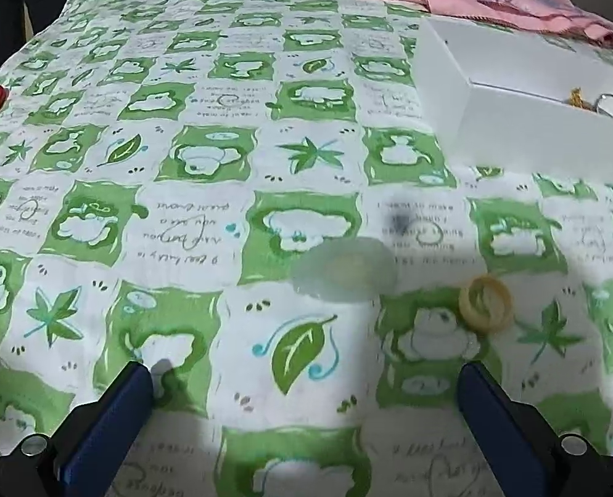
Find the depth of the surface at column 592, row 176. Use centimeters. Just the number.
17.2
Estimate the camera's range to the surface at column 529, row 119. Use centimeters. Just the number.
14.9
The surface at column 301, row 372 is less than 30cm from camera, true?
Yes
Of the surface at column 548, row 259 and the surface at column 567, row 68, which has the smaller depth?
surface at column 548, row 259
